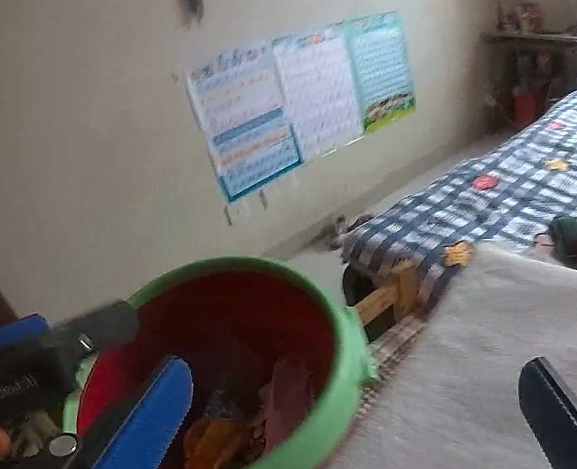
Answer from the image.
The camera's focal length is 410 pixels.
The spot at pixel column 151, row 238 — depth in m? 1.51m
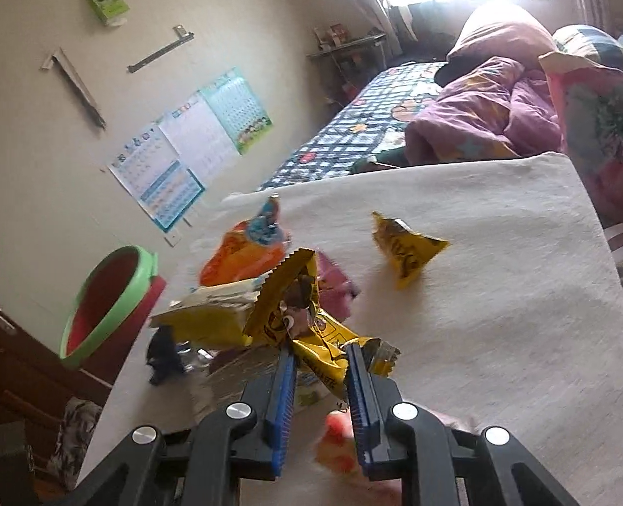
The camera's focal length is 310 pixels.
The spot at pixel column 413, row 53 — depth in m? 2.13m
